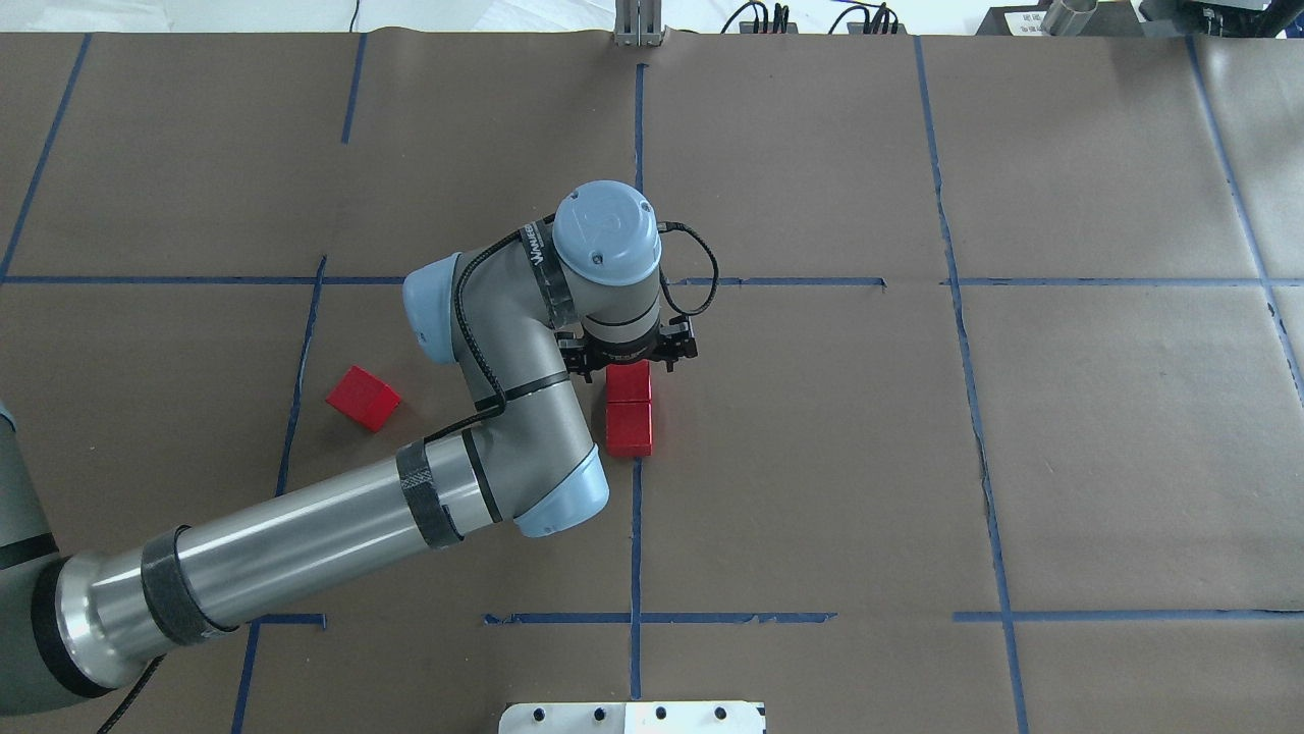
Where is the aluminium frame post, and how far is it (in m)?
(636, 22), 0.992 m
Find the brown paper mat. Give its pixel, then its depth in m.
(987, 417), 0.835 m
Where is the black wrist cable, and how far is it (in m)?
(662, 226), 0.928 m
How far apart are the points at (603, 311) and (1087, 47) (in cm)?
91.0
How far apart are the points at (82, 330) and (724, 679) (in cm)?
85.8
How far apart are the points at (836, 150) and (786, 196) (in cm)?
10.7
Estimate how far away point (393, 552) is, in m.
0.500
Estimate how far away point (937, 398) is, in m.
0.850
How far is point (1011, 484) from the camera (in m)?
0.815
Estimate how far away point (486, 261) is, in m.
0.518
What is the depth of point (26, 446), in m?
0.814
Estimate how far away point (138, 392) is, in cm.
83.6
